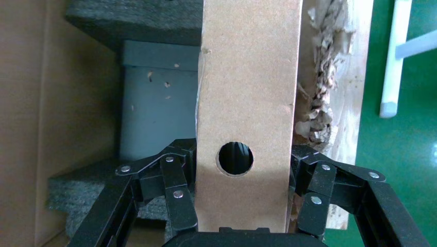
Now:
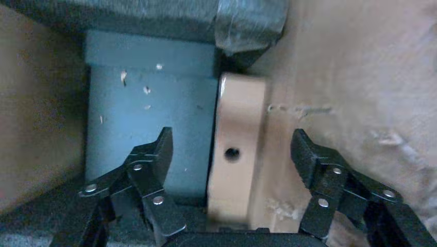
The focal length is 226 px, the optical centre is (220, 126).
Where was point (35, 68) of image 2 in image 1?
[88, 68]
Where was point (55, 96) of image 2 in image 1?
[99, 90]
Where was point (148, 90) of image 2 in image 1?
[168, 85]
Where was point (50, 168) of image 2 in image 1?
[95, 145]
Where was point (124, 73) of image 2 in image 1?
[150, 72]
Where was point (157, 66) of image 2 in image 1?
[175, 66]
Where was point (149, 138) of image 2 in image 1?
[168, 122]
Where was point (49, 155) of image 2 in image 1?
[94, 134]
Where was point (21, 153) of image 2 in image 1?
[78, 130]
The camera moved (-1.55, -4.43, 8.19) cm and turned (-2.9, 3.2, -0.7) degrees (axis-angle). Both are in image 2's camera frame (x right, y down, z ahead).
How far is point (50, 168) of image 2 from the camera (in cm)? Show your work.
Match in image 1: (95, 145)
Lens distortion: small
Corrected for the turn = (95, 145) rotated by (2.9, -3.2, 0.7) degrees = (78, 132)
Disparity in y = 132 - 168 = -36 px
Pixels from centre = 132 - 126 = 6 px
Depth = (focal length * move down - pixels from centre * move ahead) / disparity = (226 * (-4.43) - 6 * 8.19) / (-36) = (-1001.18 - 49.14) / (-36) = -1050.32 / (-36) = 29.2 cm
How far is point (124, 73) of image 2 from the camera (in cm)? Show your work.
Match in image 1: (150, 72)
Lens distortion: small
Corrected for the turn = (150, 72) rotated by (2.9, -3.2, 0.7) degrees = (136, 58)
Disparity in y = 58 - 73 = -15 px
Pixels from centre = 58 - 126 = -68 px
Depth = (focal length * move down - pixels from centre * move ahead) / disparity = (226 * (-4.43) - (-68) * 8.19) / (-15) = (-1001.18 - (-556.92)) / (-15) = -444.26 / (-15) = 29.6 cm
